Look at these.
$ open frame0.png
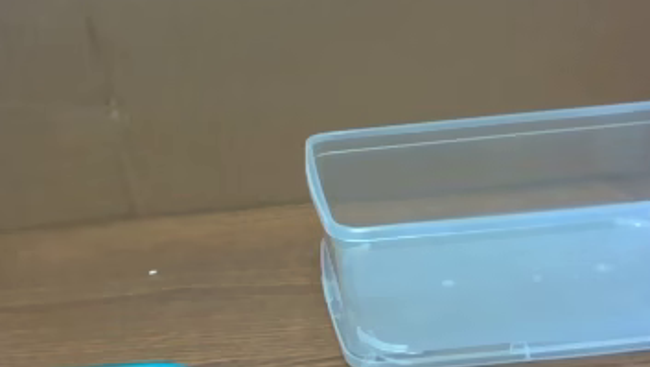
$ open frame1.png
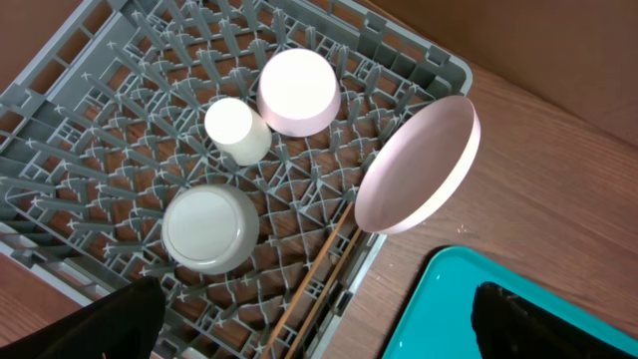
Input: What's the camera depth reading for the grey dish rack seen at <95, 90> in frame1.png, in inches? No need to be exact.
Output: 19
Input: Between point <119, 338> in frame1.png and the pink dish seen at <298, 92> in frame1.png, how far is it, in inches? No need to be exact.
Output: 15
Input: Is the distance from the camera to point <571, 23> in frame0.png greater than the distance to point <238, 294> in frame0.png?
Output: Yes.
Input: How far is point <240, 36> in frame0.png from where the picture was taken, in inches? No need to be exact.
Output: 23
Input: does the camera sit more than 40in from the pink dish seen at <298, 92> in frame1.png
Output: No.
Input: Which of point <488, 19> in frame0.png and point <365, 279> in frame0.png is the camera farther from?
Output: point <488, 19> in frame0.png
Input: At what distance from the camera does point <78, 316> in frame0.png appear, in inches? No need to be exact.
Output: 18
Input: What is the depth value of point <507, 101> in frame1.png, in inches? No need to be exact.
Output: 21
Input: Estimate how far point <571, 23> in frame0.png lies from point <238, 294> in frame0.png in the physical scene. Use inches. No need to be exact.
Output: 16
